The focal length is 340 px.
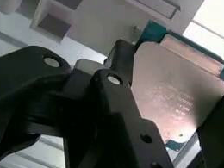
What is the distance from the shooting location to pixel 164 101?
14.7 centimetres

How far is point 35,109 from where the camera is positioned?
0.102m

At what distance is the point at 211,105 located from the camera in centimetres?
14.5

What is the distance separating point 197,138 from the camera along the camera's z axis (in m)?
0.433

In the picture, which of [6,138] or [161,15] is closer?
[6,138]

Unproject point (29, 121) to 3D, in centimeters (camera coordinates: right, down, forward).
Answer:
(-2.4, 1.1, 10.3)

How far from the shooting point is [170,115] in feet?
0.492

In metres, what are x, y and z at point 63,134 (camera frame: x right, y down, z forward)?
(-0.015, 0.016, 0.108)

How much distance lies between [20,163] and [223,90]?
1.335 feet

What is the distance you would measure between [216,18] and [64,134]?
0.951 ft

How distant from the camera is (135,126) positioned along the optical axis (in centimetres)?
8.8

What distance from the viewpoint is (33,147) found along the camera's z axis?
47.6 cm

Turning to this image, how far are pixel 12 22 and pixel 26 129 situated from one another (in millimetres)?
308

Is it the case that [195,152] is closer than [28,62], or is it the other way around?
[28,62]

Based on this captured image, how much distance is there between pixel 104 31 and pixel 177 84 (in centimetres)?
24.0

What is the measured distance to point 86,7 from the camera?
36.2 centimetres

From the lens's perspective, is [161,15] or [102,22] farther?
[102,22]
